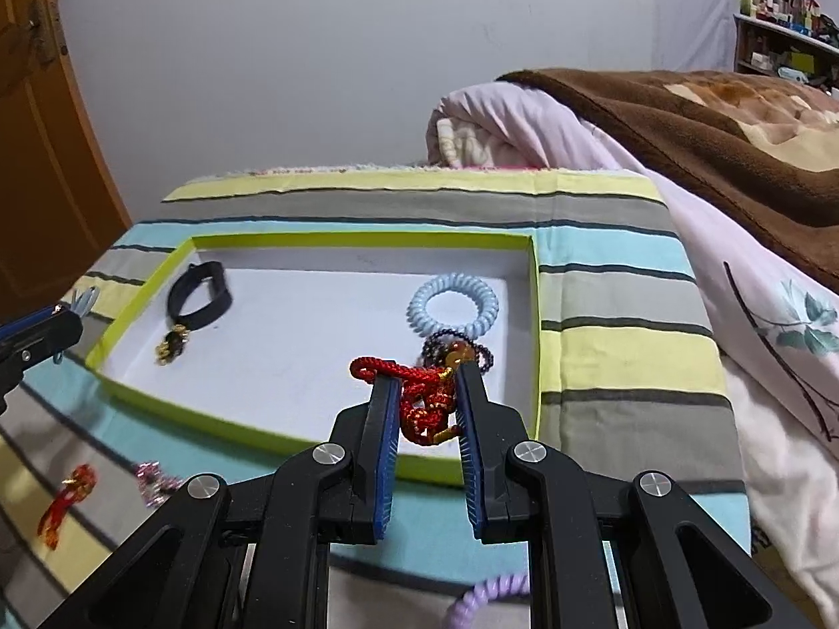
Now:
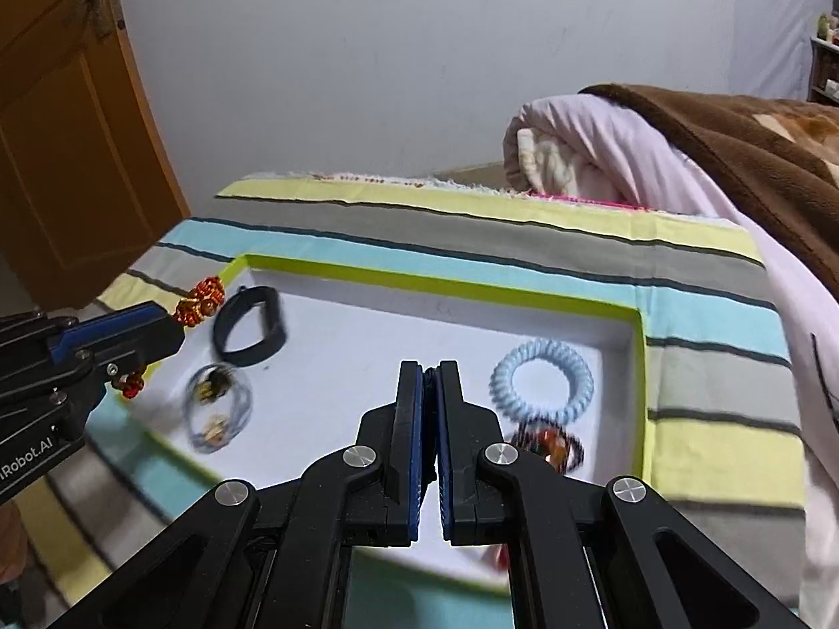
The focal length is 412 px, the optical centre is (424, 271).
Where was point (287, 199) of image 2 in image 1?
[227, 195]
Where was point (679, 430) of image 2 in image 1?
[583, 335]
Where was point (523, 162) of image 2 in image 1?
[443, 149]
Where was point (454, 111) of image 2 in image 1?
[382, 113]
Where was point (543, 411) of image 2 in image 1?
[452, 327]
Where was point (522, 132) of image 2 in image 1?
[441, 122]
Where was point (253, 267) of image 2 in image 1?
[200, 248]
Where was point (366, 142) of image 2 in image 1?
[300, 150]
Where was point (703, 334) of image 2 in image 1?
[602, 259]
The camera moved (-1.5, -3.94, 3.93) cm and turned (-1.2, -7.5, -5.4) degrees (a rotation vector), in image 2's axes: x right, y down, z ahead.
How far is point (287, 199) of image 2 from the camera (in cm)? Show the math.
Match in image 1: (227, 195)
Lens distortion: too large to triangulate
Depth by eye ≈ 42.0 cm
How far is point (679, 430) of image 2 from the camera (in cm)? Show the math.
Match in image 1: (583, 335)
Lens distortion: too large to triangulate
Depth by eye ≈ 16.8 cm
